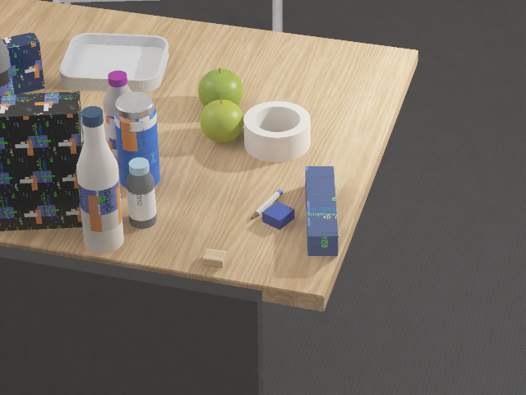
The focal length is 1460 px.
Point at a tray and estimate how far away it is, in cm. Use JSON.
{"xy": [111, 55], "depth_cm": 264.0}
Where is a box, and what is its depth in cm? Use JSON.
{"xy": [320, 211], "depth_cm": 219.5}
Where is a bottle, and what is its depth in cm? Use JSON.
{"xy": [99, 187], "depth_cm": 210.9}
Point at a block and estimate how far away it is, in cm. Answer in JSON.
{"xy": [214, 257], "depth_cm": 214.6}
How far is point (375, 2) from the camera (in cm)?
441.9
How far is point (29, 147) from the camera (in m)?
2.14
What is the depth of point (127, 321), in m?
1.70
